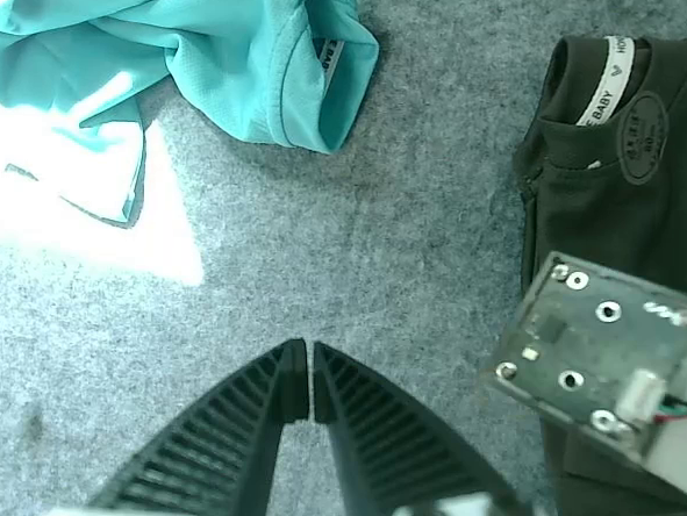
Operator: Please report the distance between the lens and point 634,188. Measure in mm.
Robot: Close to 233 mm.
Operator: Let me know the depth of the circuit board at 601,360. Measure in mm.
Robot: It's roughly 126 mm from the lens.
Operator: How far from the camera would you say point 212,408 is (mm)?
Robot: That's 106 mm.
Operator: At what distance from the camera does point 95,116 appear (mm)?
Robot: That's 256 mm.
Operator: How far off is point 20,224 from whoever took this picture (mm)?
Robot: I'd say 280 mm.
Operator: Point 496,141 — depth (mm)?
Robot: Depth: 255 mm.
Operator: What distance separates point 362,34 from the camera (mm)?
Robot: The camera is 236 mm from point 362,34.
